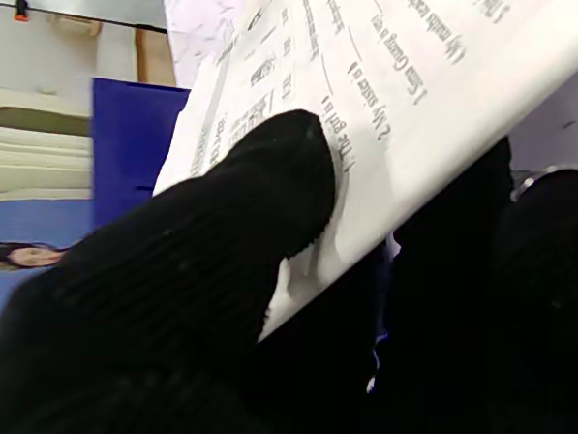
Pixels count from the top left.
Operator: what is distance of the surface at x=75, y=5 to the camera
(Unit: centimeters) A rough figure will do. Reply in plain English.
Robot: The surface at x=75, y=5 has a depth from the camera of 197 cm.
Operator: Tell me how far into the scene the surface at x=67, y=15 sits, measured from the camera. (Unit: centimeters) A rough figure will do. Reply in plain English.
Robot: The estimated depth of the surface at x=67, y=15 from the camera is 109 cm.
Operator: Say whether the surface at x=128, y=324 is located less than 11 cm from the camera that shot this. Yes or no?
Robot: Yes
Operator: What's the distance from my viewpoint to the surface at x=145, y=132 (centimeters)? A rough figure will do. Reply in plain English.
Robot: The distance between the lens and the surface at x=145, y=132 is 26 cm.
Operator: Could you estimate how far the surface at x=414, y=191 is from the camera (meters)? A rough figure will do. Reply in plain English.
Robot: The surface at x=414, y=191 has a depth from the camera of 0.09 m.
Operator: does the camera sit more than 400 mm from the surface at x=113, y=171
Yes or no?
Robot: No
